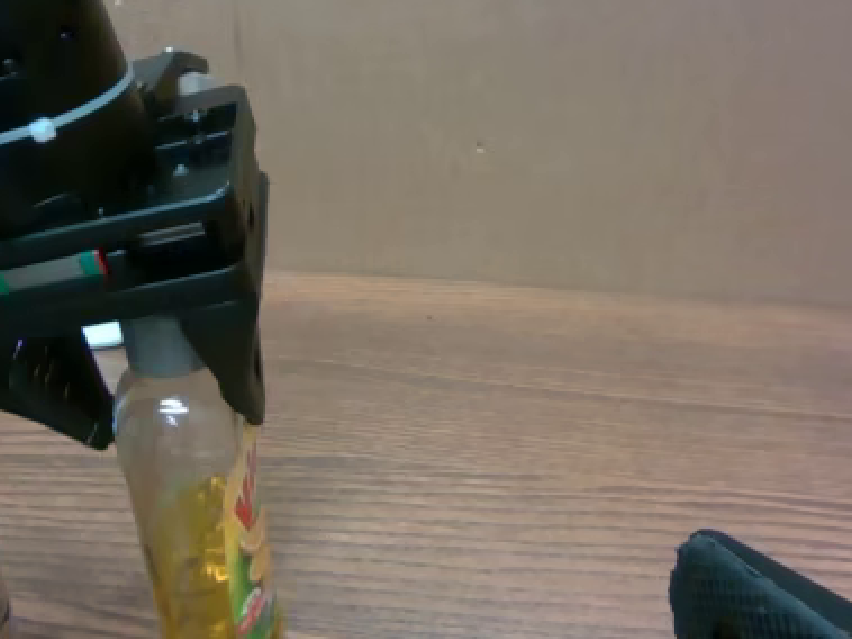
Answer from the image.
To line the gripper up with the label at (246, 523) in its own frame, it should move 0.027 metres to the left and 0.098 metres down.
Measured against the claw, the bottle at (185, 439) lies left.
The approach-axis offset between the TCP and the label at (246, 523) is 0.118 metres.
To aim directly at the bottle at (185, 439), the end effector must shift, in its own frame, down.
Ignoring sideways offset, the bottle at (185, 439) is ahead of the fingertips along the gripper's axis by 0.109 metres.
